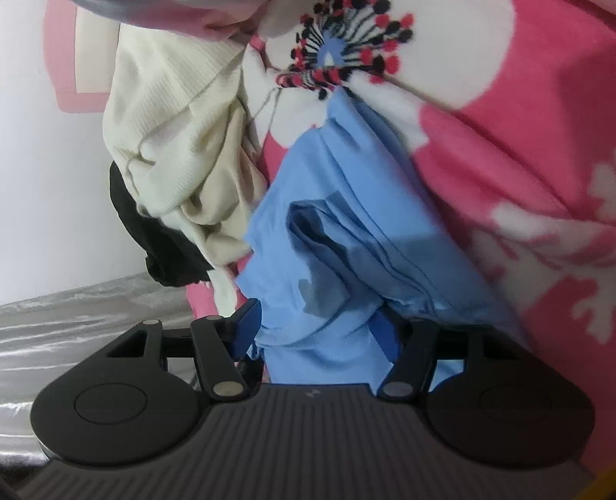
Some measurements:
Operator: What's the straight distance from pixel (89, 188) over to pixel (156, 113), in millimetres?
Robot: 1232 mm
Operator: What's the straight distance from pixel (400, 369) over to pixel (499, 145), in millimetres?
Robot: 89 mm
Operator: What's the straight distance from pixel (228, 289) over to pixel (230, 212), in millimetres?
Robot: 124 mm
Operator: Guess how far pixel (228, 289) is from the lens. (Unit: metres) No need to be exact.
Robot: 0.39 m
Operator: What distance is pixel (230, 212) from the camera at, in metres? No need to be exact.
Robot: 0.31 m
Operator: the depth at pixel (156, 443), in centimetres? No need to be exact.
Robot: 4 cm
